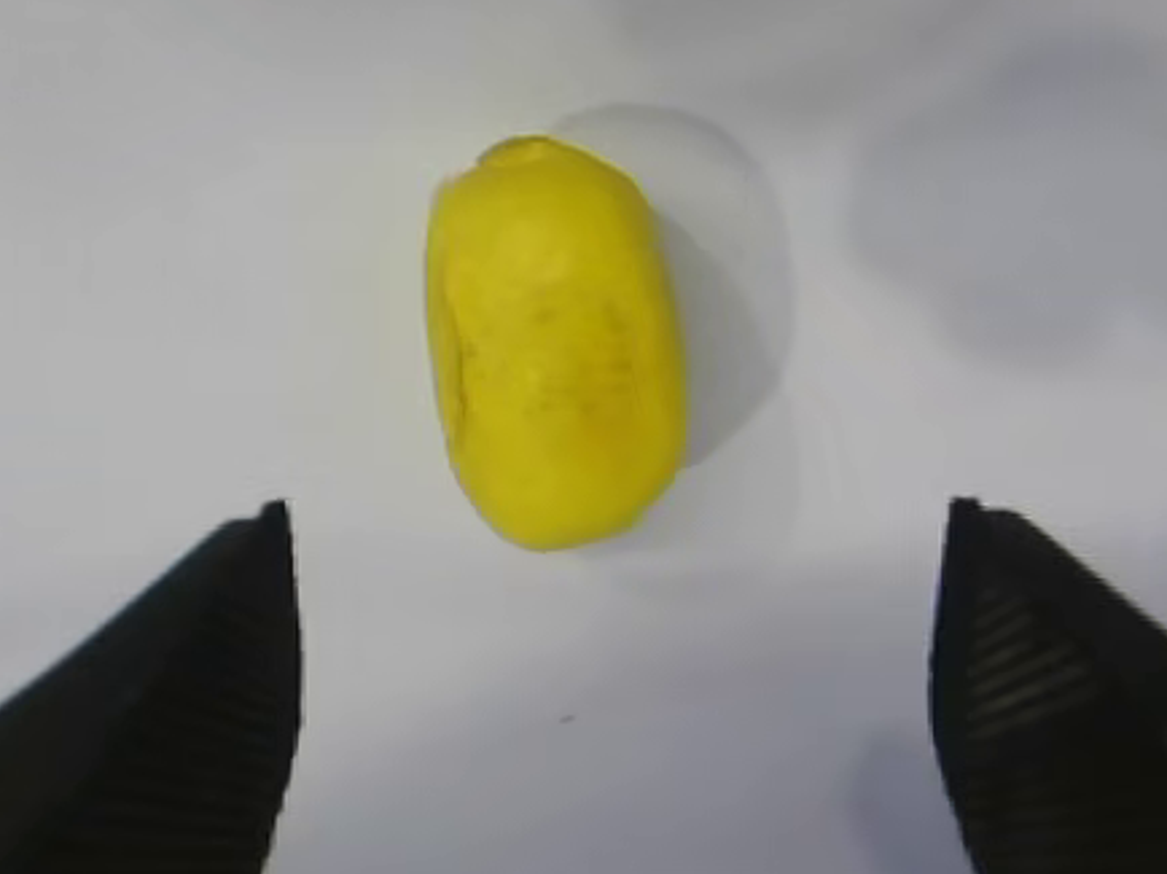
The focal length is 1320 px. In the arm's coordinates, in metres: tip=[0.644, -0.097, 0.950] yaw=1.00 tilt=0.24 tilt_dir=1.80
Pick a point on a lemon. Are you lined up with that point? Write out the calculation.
Lemon: at (557, 348)
Going straight down, the gripper lands at: (513, 352)
Offset right in the image ≈ 0.007 m
Offset up in the image ≈ 0.000 m
Image right, in the arm's axes = (cos(yaw), sin(yaw)) = (cos(1.00), sin(1.00)) = (0.540, 0.841)
Image up, in the arm's axes = (-sin(yaw), cos(yaw)) = (-0.841, 0.540)
Move = offset right * image right + offset up * image up = 0.007 * (0.540, 0.841) + 0.000 * (-0.841, 0.540) = (0.004, 0.006) m
Goal = tip + move = (0.644, -0.097) + (0.004, 0.006) = (0.648, -0.091) m
Length of the move = sqrt(0.004^2 + 0.006^2) = 0.007 m
Lined up (within 0.02 m)? 0.007 < 0.02, so yes
